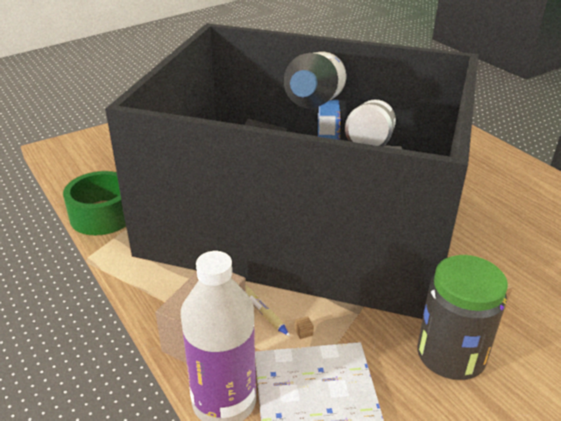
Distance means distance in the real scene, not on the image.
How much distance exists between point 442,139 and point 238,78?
324mm

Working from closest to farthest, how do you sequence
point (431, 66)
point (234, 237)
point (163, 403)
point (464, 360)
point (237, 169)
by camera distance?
point (464, 360) → point (237, 169) → point (234, 237) → point (431, 66) → point (163, 403)

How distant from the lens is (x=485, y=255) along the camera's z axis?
2.699ft

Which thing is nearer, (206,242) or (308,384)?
(308,384)

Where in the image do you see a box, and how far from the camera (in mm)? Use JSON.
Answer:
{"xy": [330, 120], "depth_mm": 817}

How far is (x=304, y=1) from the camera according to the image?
169.76 inches

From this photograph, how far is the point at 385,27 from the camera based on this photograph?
3.886 meters

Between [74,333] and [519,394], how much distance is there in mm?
1420

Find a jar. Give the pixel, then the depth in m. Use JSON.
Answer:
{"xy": [462, 317], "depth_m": 0.594}

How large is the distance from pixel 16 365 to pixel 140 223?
113.1 centimetres

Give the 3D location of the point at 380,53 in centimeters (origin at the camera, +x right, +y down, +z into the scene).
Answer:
(14.2, -22.2, 85.2)

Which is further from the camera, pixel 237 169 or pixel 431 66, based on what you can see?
pixel 431 66

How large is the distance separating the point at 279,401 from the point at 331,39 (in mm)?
512

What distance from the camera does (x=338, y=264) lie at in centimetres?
71.3

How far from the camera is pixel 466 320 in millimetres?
594

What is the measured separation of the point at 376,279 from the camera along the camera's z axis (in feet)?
2.328

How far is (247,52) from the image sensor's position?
91.1 cm

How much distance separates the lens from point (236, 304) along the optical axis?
1.747ft

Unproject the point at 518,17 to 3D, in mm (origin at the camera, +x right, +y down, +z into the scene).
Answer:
(1247, -1013, 3161)
